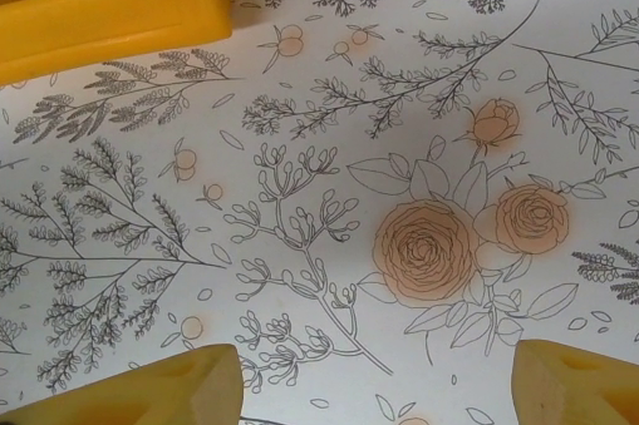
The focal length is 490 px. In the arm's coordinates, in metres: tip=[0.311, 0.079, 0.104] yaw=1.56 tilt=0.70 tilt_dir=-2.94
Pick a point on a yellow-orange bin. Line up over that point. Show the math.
Yellow-orange bin: at (168, 3)
Going straight down, the gripper lands at: (418, 334)
Offset right in the image ≈ -0.083 m
Offset up in the image ≈ 0.119 m
Image right, in the arm's axes = (cos(yaw), sin(yaw)) = (cos(1.56), sin(1.56)) = (0.011, 1.000)
Image up, in the arm's axes = (-sin(yaw), cos(yaw)) = (-1.000, 0.011)
Move = offset right · image right + offset up · image up = -0.083 · (0.011, 1.000) + 0.119 · (-1.000, 0.011) = (-0.120, -0.082) m
Goal = tip + move = (0.311, 0.079) + (-0.120, -0.082) = (0.191, -0.003) m
Distance to move = √((-0.120)² + (-0.082)²) = 0.145 m
Lined up before moving (within 0.02 m)? 0.145 ≥ 0.02, so no
